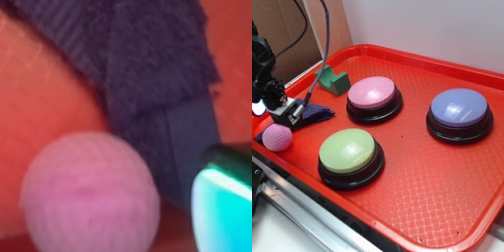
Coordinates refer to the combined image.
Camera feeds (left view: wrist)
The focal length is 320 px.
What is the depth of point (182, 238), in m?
0.10
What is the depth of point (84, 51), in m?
0.10
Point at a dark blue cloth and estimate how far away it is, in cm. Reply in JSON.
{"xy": [126, 37], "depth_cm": 10.3}
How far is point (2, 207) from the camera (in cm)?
11.2
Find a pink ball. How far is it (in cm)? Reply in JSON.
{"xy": [92, 204], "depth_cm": 7.9}
